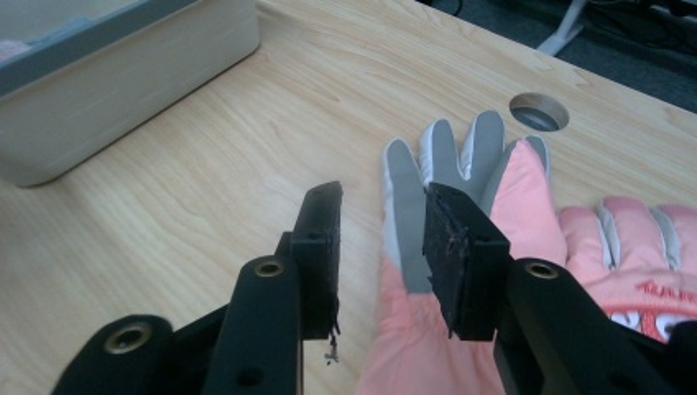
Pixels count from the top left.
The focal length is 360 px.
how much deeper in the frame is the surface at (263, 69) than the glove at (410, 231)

about 13.8 cm

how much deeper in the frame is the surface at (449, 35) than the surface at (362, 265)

about 14.8 cm

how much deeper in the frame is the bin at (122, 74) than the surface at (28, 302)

about 4.5 cm

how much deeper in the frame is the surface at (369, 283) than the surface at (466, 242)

about 14.6 cm

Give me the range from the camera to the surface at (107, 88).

about 25.7 cm

